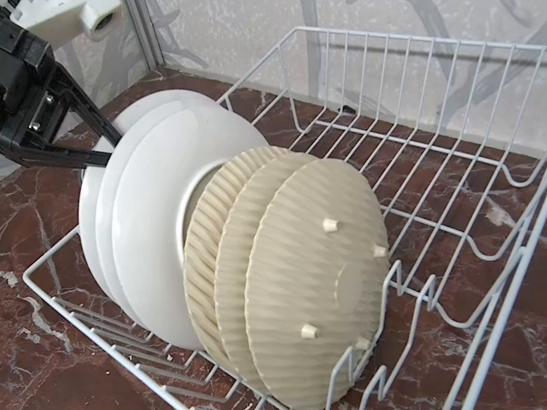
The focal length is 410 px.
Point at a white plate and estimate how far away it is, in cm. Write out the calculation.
Position in the image: (199, 137)
Edge pixels: (141, 323), (210, 106)
Size in pixels = √((210 − 141)² + (323 − 106)²) = 228 px
True size ≈ 18.1 cm
Distance = focal length × true size ÷ size in pixels = 410 × 18.1 ÷ 228 = 32.5 cm
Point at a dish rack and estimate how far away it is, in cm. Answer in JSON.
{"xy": [456, 120], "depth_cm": 53.8}
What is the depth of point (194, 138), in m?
0.335
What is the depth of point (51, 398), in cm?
40.5
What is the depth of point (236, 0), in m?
0.658
